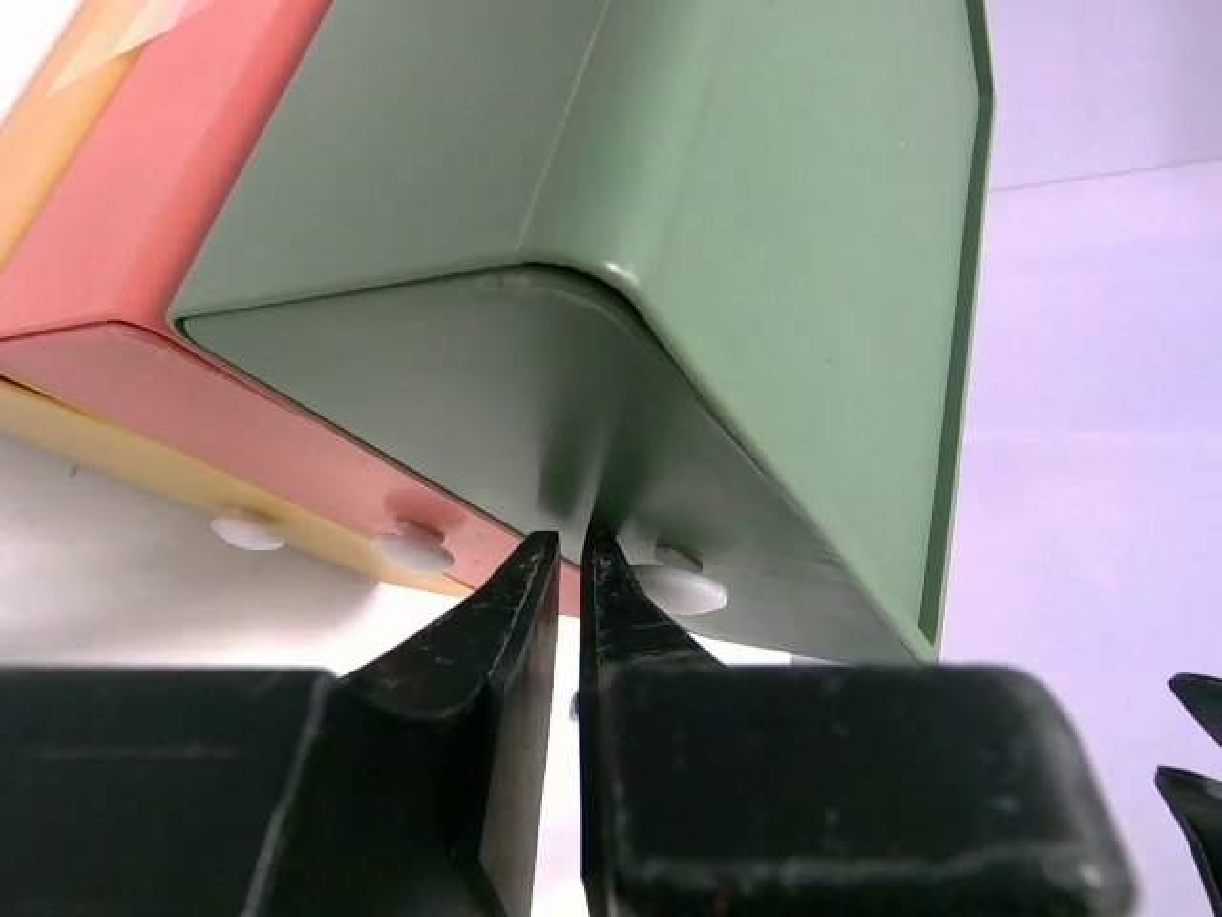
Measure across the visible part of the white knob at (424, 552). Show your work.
Actual span ≈ 2.0 cm
Edge pixels: (378, 535), (454, 563)
Span in the image = √((454 − 378)² + (563 − 535)²) = 81 px
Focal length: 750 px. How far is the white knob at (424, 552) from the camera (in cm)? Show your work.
Depth = focal length × actual span / span in the image = 750 × 2.0 / 81 = 18.5 cm
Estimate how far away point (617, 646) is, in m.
0.087
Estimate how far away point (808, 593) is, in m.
0.151
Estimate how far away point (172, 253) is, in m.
0.111
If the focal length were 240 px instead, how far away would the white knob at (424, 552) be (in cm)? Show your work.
Depth = focal length × actual span / span in the image = 240 × 2.0 / 81 = 5.9 cm
